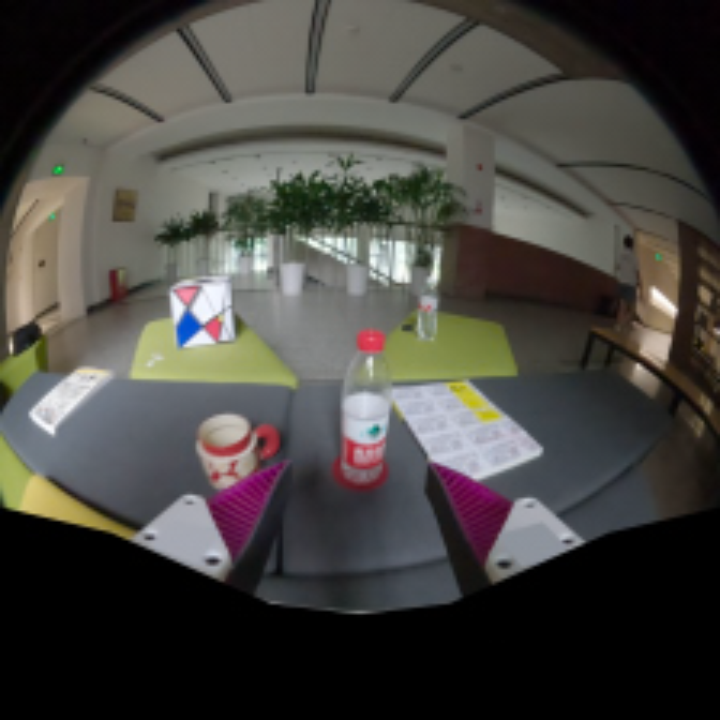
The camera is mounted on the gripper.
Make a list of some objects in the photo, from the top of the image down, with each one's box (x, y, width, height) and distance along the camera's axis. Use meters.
green potted plant: [328, 154, 51, 142], 3.380 m
green potted plant: [267, 174, 38, 122], 3.078 m
green potted plant: [190, 209, 32, 64], 4.894 m
green potted plant: [154, 215, 36, 68], 4.747 m
colorful patterned box: [170, 276, 65, 71], 0.800 m
plastic bottle: [415, 283, 25, 58], 1.014 m
yellow-green chair: [386, 312, 132, 70], 0.983 m
yellow-green chair: [129, 315, 170, 74], 0.761 m
plastic bottle: [334, 328, 58, 161], 0.335 m
white printed booklet: [392, 379, 151, 100], 0.531 m
red and white mug: [196, 415, 84, 74], 0.326 m

